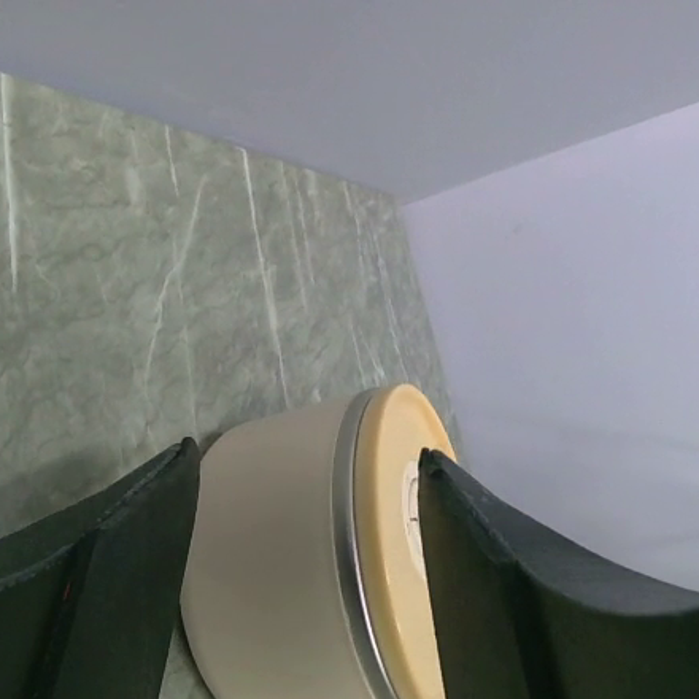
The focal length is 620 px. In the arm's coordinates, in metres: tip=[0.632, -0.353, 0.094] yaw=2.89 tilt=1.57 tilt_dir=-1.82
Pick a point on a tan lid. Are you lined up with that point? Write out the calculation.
Tan lid: at (402, 424)
Where the gripper would land if lowered vertically: (94, 515)
Offset right in the picture ≈ 0.046 m
Offset up in the picture ≈ 0.038 m
Picture right, in the arm's axes = (cos(yaw), sin(yaw)) = (cos(2.89), sin(2.89)) = (-0.969, 0.249)
Picture up, in the arm's axes = (-sin(yaw), cos(yaw)) = (-0.249, -0.969)
Move = offset right × picture right + offset up × picture up = 0.046 × (-0.969, 0.249) + 0.038 × (-0.249, -0.969) = (-0.054, -0.025) m
New position = tip + move = (0.632, -0.353) + (-0.054, -0.025) = (0.578, -0.378) m
Length of the move = √((-0.054)² + (-0.025)²) = 0.060 m
Lined up (within 0.02 m)? 0.060 ≥ 0.02, so no
